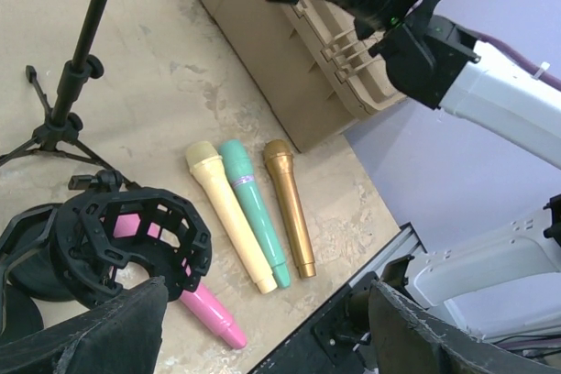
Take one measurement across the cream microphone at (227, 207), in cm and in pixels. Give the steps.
Physical size ≈ 23.1 cm
Opposite edges: (195, 143), (269, 291)
Size in the image = sqrt((269 - 195)^2 + (291 - 143)^2) = 165 px
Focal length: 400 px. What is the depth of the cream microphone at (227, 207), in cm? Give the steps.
Depth = focal length * physical size / size in the image = 400 * 23.1 / 165 = 56.0 cm
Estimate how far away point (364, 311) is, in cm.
62.3
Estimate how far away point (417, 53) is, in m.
0.335
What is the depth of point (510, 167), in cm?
71.6
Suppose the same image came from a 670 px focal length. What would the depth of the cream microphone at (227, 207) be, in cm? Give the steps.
Depth = focal length * physical size / size in the image = 670 * 23.1 / 165 = 93.8 cm
